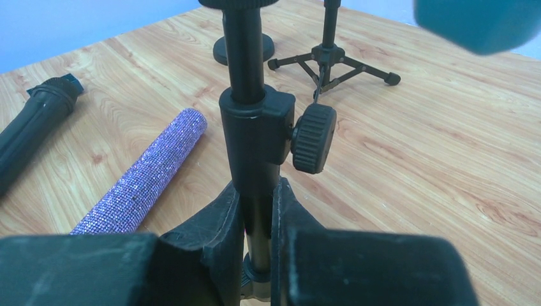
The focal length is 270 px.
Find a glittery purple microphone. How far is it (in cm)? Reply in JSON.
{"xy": [117, 215], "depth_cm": 22.8}
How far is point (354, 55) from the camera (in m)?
0.467
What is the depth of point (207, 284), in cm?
6.0
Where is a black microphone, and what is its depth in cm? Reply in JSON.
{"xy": [48, 108], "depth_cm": 35.2}
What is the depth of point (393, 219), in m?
0.253
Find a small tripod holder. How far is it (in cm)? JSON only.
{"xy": [327, 54], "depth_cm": 33.6}
